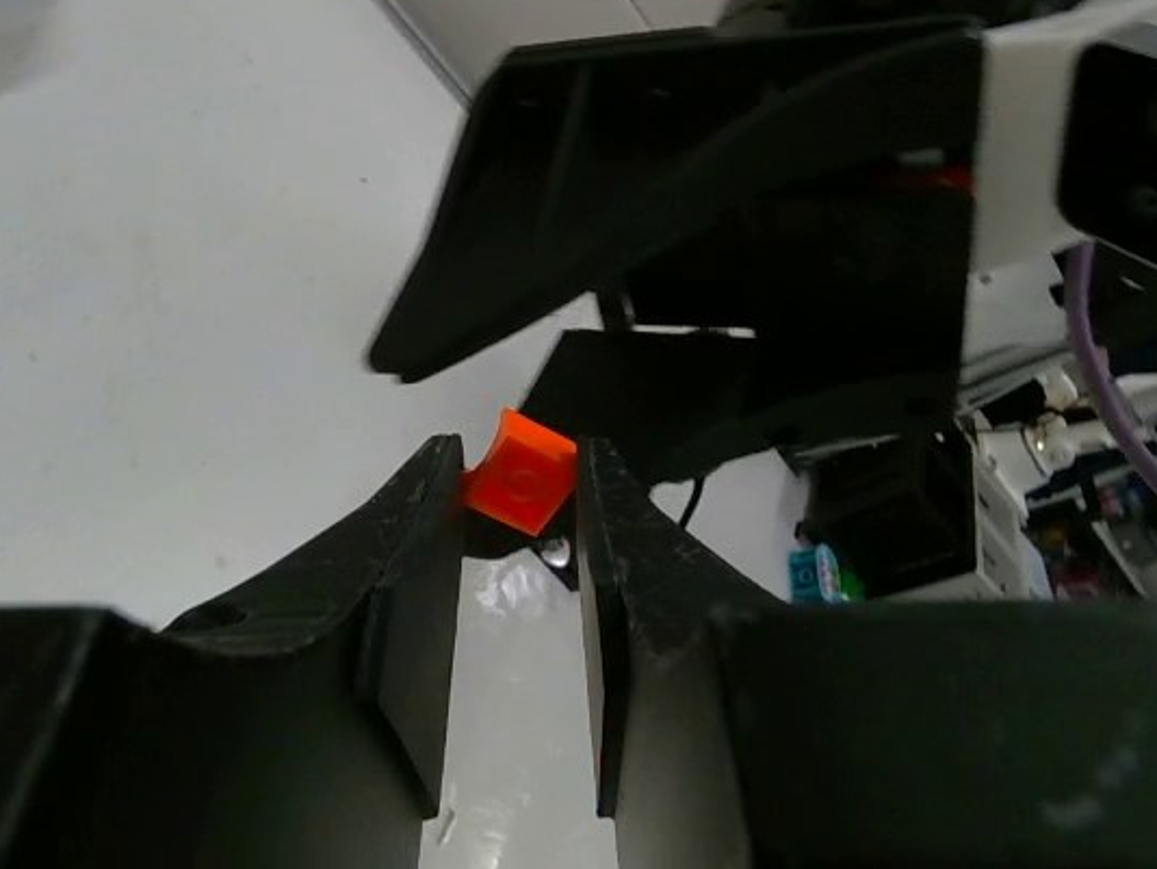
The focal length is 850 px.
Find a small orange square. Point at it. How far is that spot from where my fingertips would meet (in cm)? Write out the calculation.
Where the fingertips would meet: pixel (516, 453), depth ≈ 14.9 cm
Small orange square: pixel (523, 480), depth ≈ 14.7 cm
Forward = object depth - fingertip depth = 14.7 - 14.9 = -0.2 cm
Right of the fingertips ≈ 0.1 cm
Down from the fingertips ≈ 0.4 cm
Distance = sqrt(forward^2 + right^2 + down^2) = sqrt((-0.2)^2 + 0.1^2 + 0.4^2) = 0.5 cm
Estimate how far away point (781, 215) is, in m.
0.19
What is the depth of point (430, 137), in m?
0.68
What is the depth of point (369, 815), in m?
0.08
